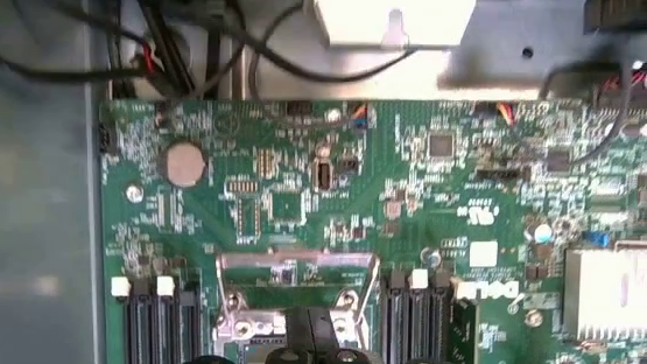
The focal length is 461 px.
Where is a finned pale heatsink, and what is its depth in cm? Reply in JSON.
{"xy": [605, 290], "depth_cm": 21.5}
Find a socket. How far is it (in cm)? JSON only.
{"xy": [297, 287], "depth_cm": 22.4}
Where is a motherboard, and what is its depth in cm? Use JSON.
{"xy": [425, 187], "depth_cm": 22.1}
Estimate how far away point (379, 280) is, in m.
0.224
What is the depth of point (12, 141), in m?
0.148
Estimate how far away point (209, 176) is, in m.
0.220
